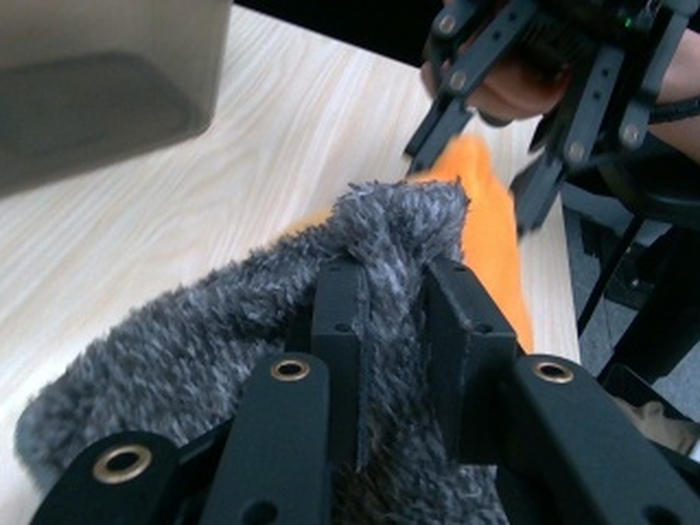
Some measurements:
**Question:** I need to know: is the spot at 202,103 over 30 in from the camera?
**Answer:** No

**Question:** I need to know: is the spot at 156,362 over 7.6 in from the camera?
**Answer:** No

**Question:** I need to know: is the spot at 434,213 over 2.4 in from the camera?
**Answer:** Yes

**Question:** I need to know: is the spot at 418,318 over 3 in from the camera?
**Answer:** Yes

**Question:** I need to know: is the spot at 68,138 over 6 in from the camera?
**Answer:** Yes

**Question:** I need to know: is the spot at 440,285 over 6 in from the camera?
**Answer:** No

